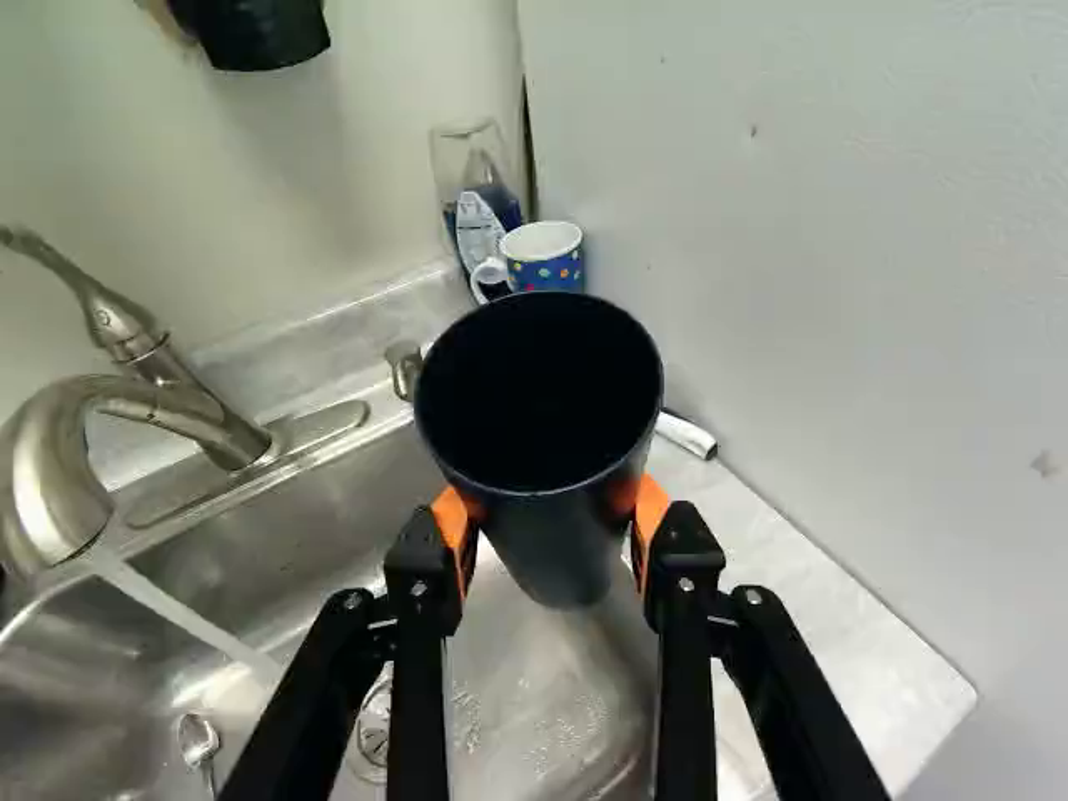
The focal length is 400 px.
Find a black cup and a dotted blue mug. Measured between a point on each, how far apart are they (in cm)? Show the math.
Black cup: pixel (539, 396), depth ≈ 18.3 cm
Dotted blue mug: pixel (539, 257), depth ≈ 40.0 cm
Offset across the image ≈ 14.9 cm
Depth offset = 40.0 - 18.3 = 21.7 cm
Total distance = √(offset across the image² + depth offset²) = √(14.9² + 21.7²) = 26.3 cm
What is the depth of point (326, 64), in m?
0.362
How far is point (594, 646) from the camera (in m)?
0.465
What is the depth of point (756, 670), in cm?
10.8
